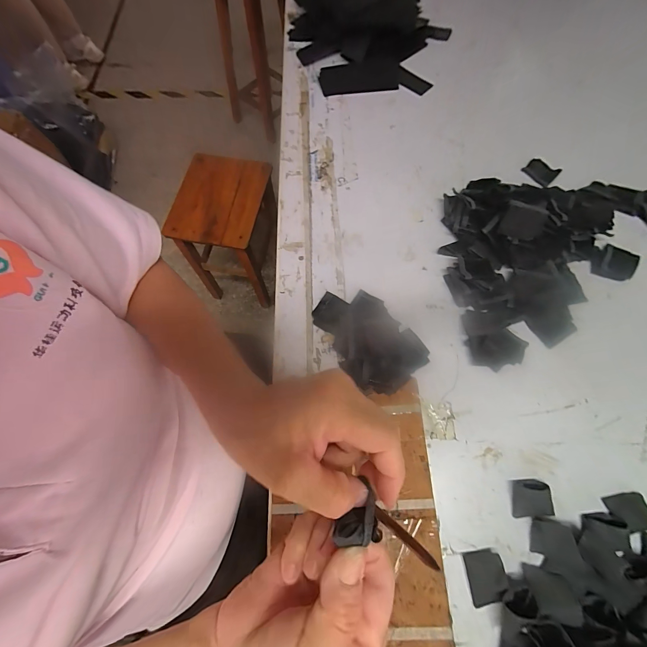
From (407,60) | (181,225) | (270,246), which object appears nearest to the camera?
(407,60)

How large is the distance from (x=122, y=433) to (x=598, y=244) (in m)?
0.647

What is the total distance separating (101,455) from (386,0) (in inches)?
34.89

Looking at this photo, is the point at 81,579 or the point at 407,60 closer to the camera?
the point at 81,579

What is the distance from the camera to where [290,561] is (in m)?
0.175

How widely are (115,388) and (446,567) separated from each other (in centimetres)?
37.1

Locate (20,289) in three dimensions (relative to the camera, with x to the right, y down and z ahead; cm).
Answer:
(-14.7, -1.7, 14.4)

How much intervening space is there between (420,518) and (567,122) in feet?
2.364

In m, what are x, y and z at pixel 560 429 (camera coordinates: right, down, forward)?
(0.292, 0.131, 0.367)

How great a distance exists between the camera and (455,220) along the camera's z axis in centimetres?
45.1

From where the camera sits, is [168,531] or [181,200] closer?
[168,531]

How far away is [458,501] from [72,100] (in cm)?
212.8

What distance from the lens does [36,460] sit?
156 mm

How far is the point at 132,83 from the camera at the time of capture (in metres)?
1.920

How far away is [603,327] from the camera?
1.362 ft

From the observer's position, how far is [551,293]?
0.418 metres

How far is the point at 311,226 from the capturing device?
0.474 meters

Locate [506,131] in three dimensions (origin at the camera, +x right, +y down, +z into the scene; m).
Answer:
(0.340, -0.357, 0.553)

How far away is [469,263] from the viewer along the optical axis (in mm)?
420

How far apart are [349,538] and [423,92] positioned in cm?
75.4

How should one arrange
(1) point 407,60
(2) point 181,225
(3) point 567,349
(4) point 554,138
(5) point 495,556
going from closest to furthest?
(5) point 495,556 → (3) point 567,349 → (4) point 554,138 → (1) point 407,60 → (2) point 181,225

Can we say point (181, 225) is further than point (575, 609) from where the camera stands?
Yes

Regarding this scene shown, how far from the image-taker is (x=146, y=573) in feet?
0.839
